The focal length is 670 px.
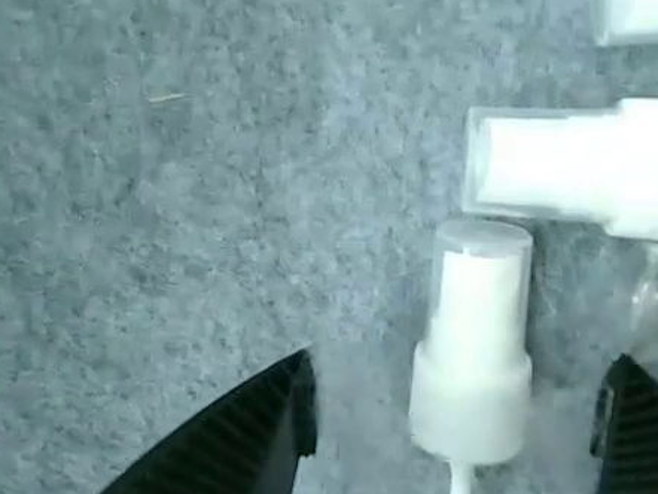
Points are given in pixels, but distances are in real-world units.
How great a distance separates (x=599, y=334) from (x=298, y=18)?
3.45 inches

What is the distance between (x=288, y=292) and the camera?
149 mm

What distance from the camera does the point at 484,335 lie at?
5.00 inches

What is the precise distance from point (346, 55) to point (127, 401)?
0.328ft

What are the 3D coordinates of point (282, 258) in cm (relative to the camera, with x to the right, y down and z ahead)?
(-1.0, 0.2, 14.6)

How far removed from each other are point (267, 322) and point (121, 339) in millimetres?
37

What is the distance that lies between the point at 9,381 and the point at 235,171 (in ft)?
0.282

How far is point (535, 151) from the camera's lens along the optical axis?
11.3 cm

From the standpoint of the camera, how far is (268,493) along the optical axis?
0.101 metres

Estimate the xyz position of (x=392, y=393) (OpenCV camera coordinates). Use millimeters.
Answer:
(15, 34, 153)

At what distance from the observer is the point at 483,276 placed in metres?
0.124

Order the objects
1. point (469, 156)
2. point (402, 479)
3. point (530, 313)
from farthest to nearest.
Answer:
point (402, 479), point (530, 313), point (469, 156)

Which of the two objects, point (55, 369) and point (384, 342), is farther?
point (55, 369)

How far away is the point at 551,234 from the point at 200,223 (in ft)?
0.242

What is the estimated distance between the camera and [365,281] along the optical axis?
144 millimetres

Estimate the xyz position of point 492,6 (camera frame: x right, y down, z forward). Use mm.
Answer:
(29, -43, 121)

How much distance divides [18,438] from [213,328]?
6.8 cm

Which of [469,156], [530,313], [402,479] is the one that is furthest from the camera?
[402,479]

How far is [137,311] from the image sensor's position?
15.8cm

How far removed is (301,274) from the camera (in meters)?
0.147

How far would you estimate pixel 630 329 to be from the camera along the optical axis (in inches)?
5.39

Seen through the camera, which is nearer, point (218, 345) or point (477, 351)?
point (477, 351)

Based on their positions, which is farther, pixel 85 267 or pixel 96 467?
pixel 96 467
